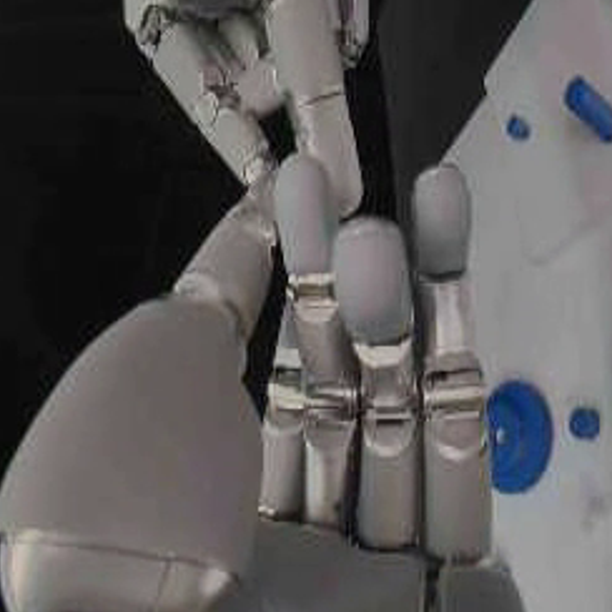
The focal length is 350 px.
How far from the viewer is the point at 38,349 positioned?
20.48 inches

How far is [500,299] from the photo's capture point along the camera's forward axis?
0.26 meters

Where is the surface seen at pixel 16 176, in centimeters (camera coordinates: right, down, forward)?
(-66.4, -25.5, 59.6)

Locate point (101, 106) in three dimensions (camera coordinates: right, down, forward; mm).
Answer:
(-492, -409, 703)

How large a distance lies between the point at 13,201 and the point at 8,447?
17.46 inches

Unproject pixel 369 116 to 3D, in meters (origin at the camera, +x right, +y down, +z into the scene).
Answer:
(0.188, -0.420, 0.912)

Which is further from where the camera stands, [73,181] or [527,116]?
[73,181]

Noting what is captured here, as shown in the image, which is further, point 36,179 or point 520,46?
point 36,179

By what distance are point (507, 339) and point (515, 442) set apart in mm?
70

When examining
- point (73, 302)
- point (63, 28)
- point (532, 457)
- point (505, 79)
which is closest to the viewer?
point (532, 457)

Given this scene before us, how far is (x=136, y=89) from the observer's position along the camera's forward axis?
0.74m

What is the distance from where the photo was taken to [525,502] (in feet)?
0.64

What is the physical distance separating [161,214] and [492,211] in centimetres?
60.5

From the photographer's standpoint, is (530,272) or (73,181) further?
(73,181)

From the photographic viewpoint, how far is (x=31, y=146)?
62.6 cm

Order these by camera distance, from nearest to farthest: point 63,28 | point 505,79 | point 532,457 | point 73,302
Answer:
point 532,457, point 505,79, point 73,302, point 63,28

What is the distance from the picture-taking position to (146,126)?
2.350 ft

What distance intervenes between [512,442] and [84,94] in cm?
99.9

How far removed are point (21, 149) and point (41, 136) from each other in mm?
58

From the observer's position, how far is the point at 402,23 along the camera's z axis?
1.694 feet

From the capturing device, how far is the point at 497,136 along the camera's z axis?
0.878 ft

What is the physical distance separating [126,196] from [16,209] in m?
0.27

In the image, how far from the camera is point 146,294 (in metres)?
0.61
